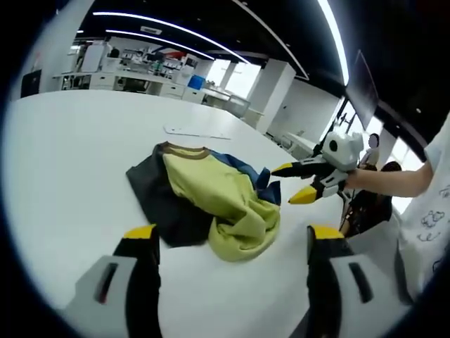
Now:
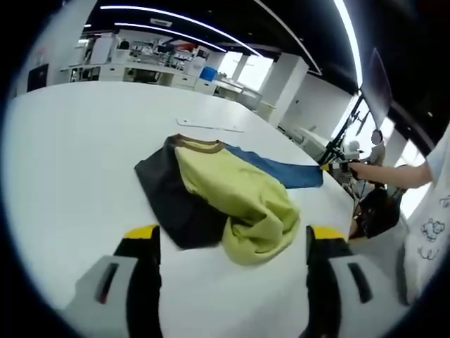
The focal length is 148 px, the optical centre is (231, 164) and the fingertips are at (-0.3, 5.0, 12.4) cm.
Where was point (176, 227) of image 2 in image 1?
[165, 226]
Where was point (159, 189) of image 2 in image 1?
[149, 193]
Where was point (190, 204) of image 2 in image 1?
[177, 206]
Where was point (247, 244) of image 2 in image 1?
[232, 241]
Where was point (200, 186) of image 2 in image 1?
[187, 189]
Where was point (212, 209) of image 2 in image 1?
[199, 210]
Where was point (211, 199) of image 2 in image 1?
[197, 201]
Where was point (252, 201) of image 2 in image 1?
[236, 202]
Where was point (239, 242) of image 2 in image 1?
[224, 240]
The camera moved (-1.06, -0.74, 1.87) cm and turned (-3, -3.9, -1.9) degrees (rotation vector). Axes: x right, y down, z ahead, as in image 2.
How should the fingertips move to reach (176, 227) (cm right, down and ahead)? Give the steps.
Same point in image 1: (165, 226)
Lens distortion: too large to triangulate
Estimated depth ≈ 17.6 cm
Right of the camera ≈ -7.4 cm
Down from the camera ≈ 8.4 cm
From the fingertips = (right, down, depth) - fingertips = (-7.4, 8.4, 17.6) - (-0.3, 5.0, 12.4) = (-7.1, 3.4, 5.2) cm
Would closing now pinch that exact spot? no
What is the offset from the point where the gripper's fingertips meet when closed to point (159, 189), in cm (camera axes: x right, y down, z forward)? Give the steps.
Same point in image 1: (149, 193)
Lens distortion: too large to triangulate
Estimated depth ≈ 21.2 cm
Right of the camera ≈ -11.3 cm
Down from the camera ≈ 4.0 cm
From the fingertips = (right, down, depth) - fingertips = (-11.3, 4.0, 21.2) - (-0.3, 5.0, 12.4) = (-11.0, -1.0, 8.8) cm
Would closing now pinch that exact spot? no
